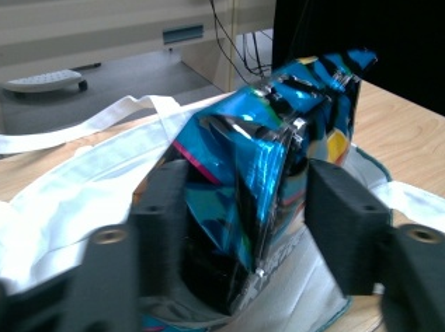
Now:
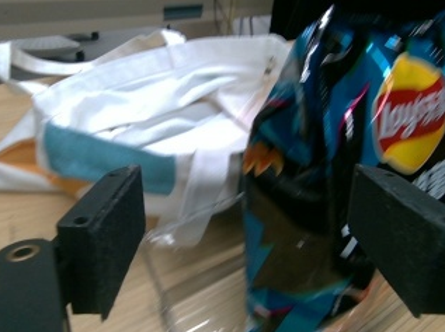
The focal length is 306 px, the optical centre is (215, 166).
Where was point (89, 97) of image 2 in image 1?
[65, 198]
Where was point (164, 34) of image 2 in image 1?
[155, 99]
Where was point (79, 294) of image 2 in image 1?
on the gripper
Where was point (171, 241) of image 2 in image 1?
out of view
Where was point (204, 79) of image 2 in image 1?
hidden
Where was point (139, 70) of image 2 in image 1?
[127, 151]
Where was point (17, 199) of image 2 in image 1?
out of view
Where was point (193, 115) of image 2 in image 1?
hidden
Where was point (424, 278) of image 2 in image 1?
on the gripper
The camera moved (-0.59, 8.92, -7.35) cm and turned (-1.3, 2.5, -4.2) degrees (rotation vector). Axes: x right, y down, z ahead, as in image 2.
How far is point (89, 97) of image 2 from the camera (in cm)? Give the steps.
Match in image 1: (65, 198)
Lens distortion: small
Without the rotation = (65, 198) rotated by (1.3, -2.5, 4.2) degrees = (47, 180)
Parallax in y = 180 - 97 = 83 px
Pixels from centre = 180 - 166 = 14 px
Depth = (focal length × move down - pixels from centre × move ahead) / parallax = (306 × 8.92 - 14 × (-7.35)) / 83 = (2729.52 - (-102.9)) / 83 = 2832.42 / 83 = 34.1 cm
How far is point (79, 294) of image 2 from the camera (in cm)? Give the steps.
Match in image 1: it moves with the camera, so can't triangulate
Depth by eye ≈ 6.8 cm
